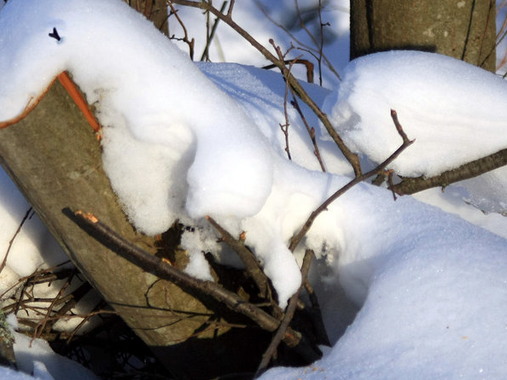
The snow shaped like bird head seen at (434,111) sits 5.1 ft from the camera.
